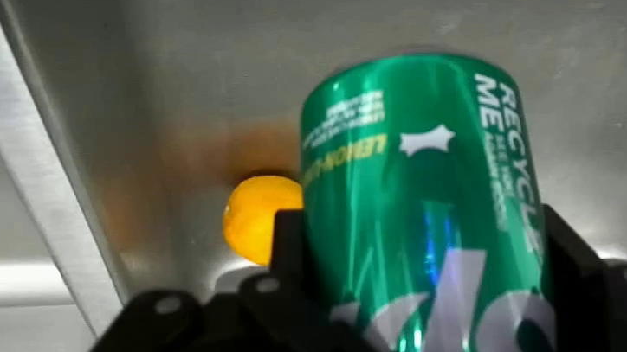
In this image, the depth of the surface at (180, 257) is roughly 42.9 cm.
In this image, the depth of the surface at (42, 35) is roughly 21.5 cm.
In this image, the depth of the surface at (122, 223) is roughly 30.1 cm.
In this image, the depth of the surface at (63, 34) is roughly 23.3 cm.
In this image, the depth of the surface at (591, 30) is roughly 35.5 cm.
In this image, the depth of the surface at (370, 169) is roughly 13.7 cm.
